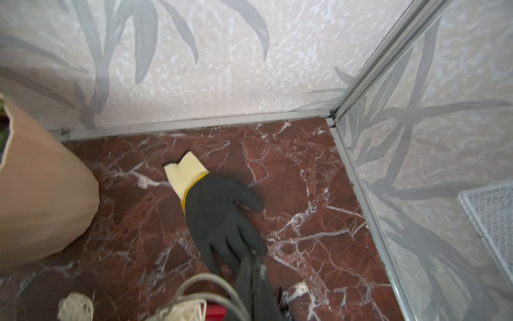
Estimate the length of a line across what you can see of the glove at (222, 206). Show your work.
Actual span: about 12.4 cm
Edges: (188, 225), (252, 191)
Span in the image = sqrt((252 - 188)^2 + (225 - 191)^2) = 72 px
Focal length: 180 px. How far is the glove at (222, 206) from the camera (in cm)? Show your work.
Distance from the camera = focal length * actual span / span in the image = 180 * 12.4 / 72 = 31.0 cm
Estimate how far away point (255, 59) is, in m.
0.339
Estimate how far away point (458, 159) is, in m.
0.288
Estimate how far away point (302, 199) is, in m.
0.382
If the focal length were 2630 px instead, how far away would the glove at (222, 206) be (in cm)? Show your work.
Distance from the camera = focal length * actual span / span in the image = 2630 * 12.4 / 72 = 452.9 cm
